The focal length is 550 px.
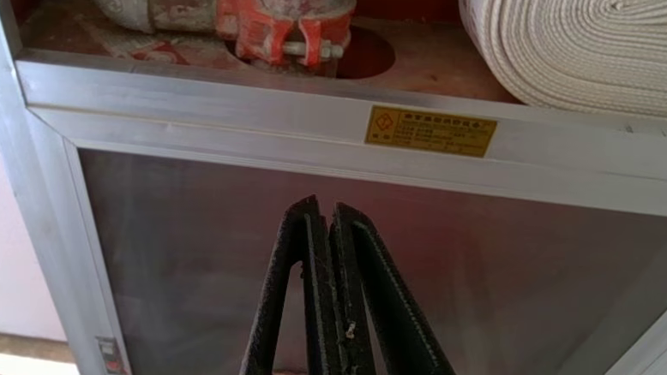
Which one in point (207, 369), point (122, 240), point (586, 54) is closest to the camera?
point (586, 54)

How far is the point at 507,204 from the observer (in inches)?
18.76

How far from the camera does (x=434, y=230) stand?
0.499 metres

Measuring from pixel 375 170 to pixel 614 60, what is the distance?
7.30 inches

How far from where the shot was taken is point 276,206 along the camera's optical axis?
0.487 m

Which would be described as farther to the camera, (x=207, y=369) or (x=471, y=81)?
(x=207, y=369)

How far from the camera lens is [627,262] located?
516mm

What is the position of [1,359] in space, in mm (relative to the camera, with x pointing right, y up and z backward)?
(-675, -348, -1053)

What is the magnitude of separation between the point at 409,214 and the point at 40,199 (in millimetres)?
333

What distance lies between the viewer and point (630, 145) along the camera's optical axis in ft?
1.409

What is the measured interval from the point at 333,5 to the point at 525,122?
165 millimetres

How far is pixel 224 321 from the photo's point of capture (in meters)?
0.608

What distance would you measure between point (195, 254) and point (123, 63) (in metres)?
0.200

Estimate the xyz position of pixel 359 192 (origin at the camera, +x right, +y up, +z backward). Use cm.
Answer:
(2.1, -0.5, -47.1)

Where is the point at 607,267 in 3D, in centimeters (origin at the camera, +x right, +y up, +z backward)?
(24.4, -7.3, -52.1)

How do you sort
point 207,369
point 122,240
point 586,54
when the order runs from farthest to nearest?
point 207,369
point 122,240
point 586,54

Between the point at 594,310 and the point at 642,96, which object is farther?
the point at 594,310

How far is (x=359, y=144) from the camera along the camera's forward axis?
0.437m

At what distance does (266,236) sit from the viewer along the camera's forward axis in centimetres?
51.4

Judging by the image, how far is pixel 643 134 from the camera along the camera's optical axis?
425mm

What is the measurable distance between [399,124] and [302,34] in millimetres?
101

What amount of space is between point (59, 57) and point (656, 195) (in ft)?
1.547
